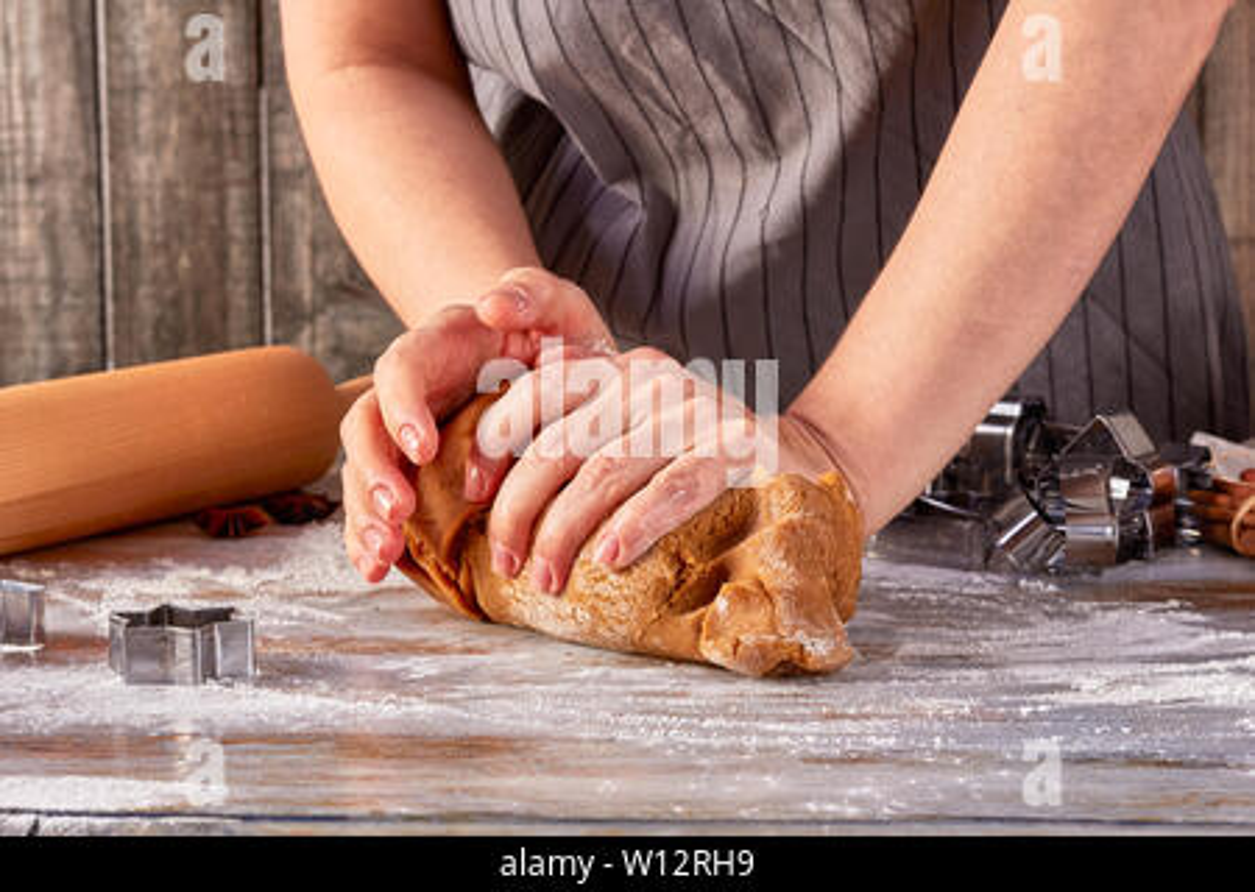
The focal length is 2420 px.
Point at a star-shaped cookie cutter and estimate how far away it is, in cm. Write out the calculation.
Pixel: (182, 645)
Edge pixels: (110, 645), (252, 648)
Size in the image = √((252 − 110)² + (648 − 645)²) = 142 px
Physical size ≈ 6.8 cm
Distance from the camera = focal length × physical size / size in the image = 2420 × 6.8 / 142 = 115.9 cm
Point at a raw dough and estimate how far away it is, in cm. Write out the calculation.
Pixel: (679, 586)
Edge pixels: (411, 547), (857, 592)
Size in the image = √((857 − 411)² + (592 − 547)²) = 448 px
Physical size ≈ 22.1 cm
Distance from the camera = focal length × physical size / size in the image = 2420 × 22.1 / 448 = 119.4 cm
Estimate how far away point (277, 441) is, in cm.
165.4
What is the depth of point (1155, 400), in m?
1.708
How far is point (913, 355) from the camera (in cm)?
130.2
